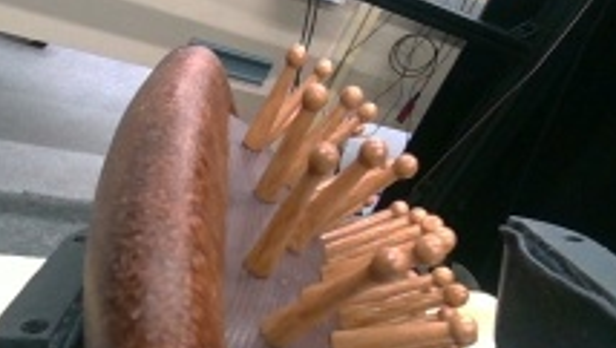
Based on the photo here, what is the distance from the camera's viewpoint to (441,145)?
142.2 cm

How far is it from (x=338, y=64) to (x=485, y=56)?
1.232ft

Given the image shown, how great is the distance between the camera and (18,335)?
6.7cm

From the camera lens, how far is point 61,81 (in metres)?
1.809

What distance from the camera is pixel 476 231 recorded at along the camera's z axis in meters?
1.487

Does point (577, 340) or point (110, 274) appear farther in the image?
point (577, 340)

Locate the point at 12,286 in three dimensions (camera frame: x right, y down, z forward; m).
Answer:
(-0.160, 0.061, 0.322)

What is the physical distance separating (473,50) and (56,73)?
3.953 feet

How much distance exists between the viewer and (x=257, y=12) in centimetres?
138.9

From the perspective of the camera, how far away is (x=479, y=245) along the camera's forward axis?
1494mm

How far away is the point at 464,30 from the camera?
1224 millimetres

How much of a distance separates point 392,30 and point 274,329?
1531 mm

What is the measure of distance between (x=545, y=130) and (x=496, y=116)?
12.5cm

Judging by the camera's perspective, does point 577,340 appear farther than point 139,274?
Yes

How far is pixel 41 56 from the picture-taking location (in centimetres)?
188.4

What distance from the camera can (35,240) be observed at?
1.236 meters

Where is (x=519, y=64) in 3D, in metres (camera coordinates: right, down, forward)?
(0.419, -0.215, 1.309)

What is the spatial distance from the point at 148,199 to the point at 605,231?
4.783 feet

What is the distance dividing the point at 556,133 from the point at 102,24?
38.63 inches

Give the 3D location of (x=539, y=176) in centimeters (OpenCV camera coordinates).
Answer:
(51.3, 1.0, 144.2)
